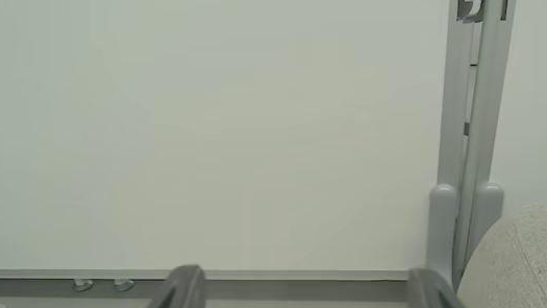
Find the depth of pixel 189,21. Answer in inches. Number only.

29.3

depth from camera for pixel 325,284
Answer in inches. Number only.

37.2

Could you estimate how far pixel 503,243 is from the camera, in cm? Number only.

47.4

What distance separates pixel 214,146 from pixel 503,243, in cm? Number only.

46.6

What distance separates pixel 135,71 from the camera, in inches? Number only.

30.8

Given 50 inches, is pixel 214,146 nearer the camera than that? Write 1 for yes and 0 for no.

1

